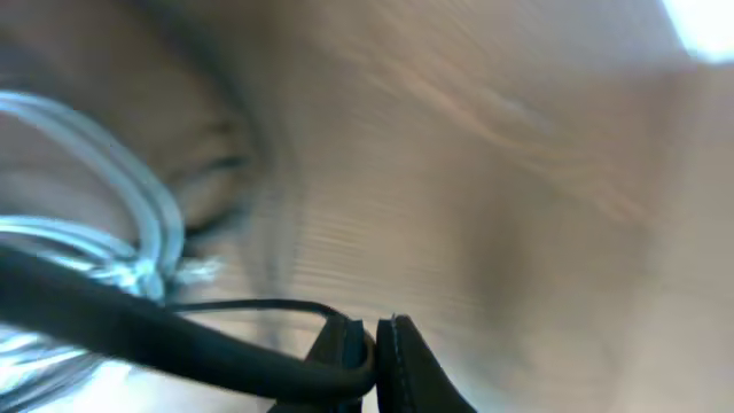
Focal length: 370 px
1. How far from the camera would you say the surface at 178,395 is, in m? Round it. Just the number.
0.20
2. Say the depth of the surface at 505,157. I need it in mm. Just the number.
347
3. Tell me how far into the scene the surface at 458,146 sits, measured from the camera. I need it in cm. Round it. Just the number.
31
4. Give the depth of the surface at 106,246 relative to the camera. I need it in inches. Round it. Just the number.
7
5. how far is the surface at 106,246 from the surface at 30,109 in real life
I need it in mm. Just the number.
63
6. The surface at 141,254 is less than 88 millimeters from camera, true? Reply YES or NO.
NO
